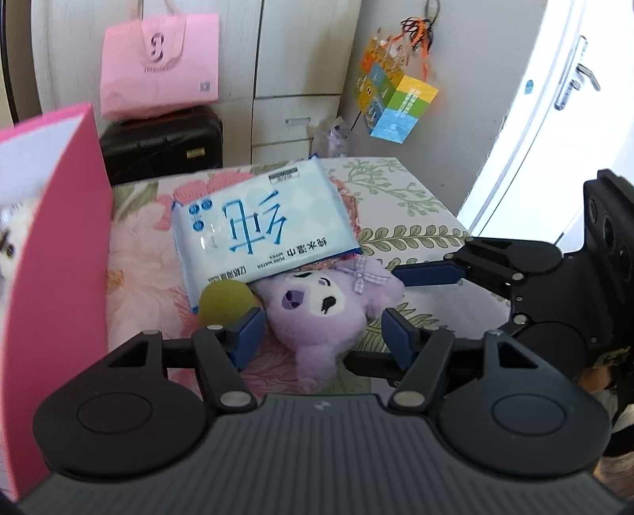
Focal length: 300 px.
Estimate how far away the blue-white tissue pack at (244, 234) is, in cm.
21.0
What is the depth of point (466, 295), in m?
0.251
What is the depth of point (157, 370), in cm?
6.4
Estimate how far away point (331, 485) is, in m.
0.036
